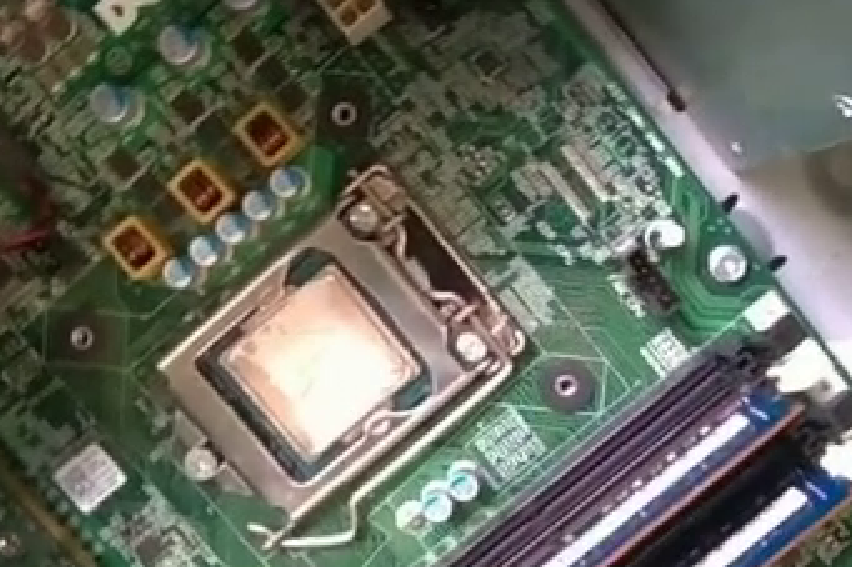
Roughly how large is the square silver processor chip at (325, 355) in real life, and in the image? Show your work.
Physical span: about 3.2 cm
Endpoints: (261, 410), (376, 313)
Apparent span = sqrt((376 - 261)^2 + (410 - 313)^2) = 150 px
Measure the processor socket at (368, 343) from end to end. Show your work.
Physical span: about 7.1 cm
Endpoints: (222, 479), (461, 258)
Apparent span = sqrt((461 - 222)^2 + (479 - 258)^2) = 326 px
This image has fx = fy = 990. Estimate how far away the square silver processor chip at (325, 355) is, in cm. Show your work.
Distance from the camera = focal length * physical span / apparent span = 990 * 3.2 / 150 = 21.1 cm
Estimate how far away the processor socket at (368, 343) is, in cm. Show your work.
Distance from the camera = focal length * physical span / apparent span = 990 * 7.1 / 326 = 21.6 cm
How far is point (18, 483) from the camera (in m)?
0.216
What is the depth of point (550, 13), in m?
0.207
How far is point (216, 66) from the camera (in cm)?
20.8
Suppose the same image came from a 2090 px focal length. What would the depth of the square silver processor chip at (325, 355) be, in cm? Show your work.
Distance from the camera = focal length * physical span / apparent span = 2090 * 3.2 / 150 = 44.6 cm
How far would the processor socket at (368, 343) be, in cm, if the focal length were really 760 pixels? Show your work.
Distance from the camera = focal length * physical span / apparent span = 760 * 7.1 / 326 = 16.6 cm
